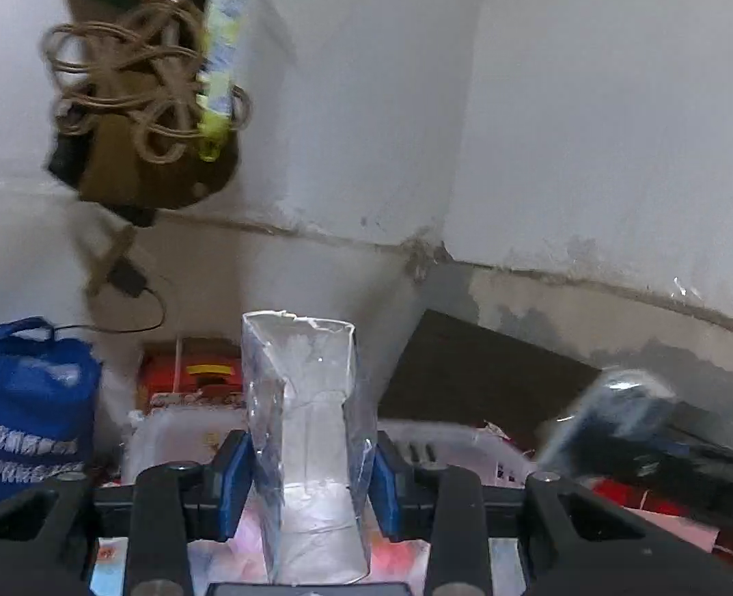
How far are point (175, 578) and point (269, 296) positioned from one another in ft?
3.347

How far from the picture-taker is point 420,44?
1206mm

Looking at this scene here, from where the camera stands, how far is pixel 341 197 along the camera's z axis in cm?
114.3

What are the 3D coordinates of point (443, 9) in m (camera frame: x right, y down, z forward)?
(0.232, -0.791, 1.238)

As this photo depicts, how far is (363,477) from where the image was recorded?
12.8 centimetres

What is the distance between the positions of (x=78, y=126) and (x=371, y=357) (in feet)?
3.051

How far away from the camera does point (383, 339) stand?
4.364 feet

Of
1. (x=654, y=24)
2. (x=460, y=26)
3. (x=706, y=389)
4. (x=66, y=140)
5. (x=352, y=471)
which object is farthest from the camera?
(x=460, y=26)

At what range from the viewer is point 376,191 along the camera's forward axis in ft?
3.968

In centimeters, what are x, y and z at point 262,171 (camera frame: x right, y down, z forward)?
(-20.4, -25.5, 99.0)

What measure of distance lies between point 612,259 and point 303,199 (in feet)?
2.300

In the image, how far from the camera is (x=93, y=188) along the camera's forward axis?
584mm

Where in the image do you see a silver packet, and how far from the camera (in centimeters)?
[307, 458], 12.8 centimeters

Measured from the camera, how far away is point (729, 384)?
845 millimetres

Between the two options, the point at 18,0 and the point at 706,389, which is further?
the point at 706,389

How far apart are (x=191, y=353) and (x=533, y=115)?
1011mm

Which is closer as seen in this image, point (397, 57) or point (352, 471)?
point (352, 471)

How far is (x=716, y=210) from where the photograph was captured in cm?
89.1
